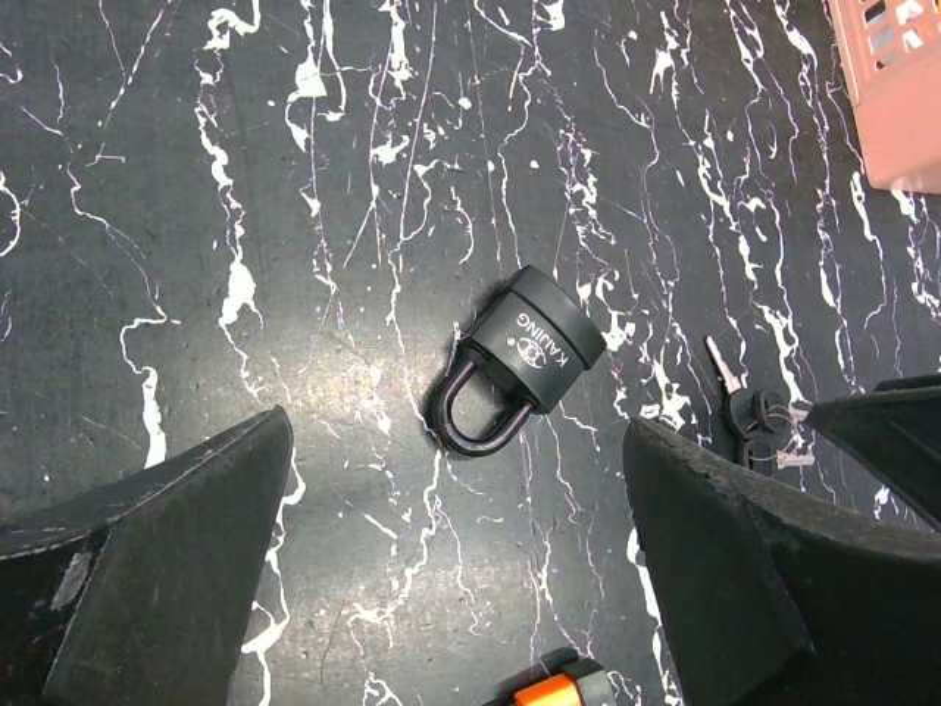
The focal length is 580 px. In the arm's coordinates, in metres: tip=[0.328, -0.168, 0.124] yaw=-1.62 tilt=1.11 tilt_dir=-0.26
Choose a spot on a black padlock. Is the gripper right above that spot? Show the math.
Black padlock: at (534, 341)
Going straight down, the gripper lands at: (356, 446)
Offset right in the picture ≈ 0.073 m
Offset up in the picture ≈ 0.049 m
Picture right, in the arm's axes = (cos(yaw), sin(yaw)) = (cos(-1.62), sin(-1.62)) = (-0.049, -0.999)
Picture up, in the arm's axes = (-sin(yaw), cos(yaw)) = (0.999, -0.049)
Move = offset right × picture right + offset up × picture up = 0.073 × (-0.049, -0.999) + 0.049 × (0.999, -0.049) = (0.045, -0.075) m
Target = tip + move = (0.328, -0.168) + (0.045, -0.075) = (0.373, -0.243) m
Length of the move = √(0.045² + (-0.075)²) = 0.087 m
Lined up (within 0.02 m)? 0.087 ≥ 0.02, so no
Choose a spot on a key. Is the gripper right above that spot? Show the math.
Key: at (730, 381)
Going straight down, the gripper lands at: (356, 446)
Offset right in the picture ≈ 0.217 m
Offset up in the picture ≈ 0.043 m
Picture right, in the arm's axes = (cos(yaw), sin(yaw)) = (cos(-1.62), sin(-1.62)) = (-0.049, -0.999)
Picture up, in the arm's axes = (-sin(yaw), cos(yaw)) = (0.999, -0.049)
Move = offset right × picture right + offset up × picture up = 0.217 × (-0.049, -0.999) + 0.043 × (0.999, -0.049) = (0.032, -0.219) m
Target = tip + move = (0.328, -0.168) + (0.032, -0.219) = (0.360, -0.387) m
Length of the move = √(0.032² + (-0.219)²) = 0.221 m
Lined up (within 0.02 m)? 0.221 ≥ 0.02, so no
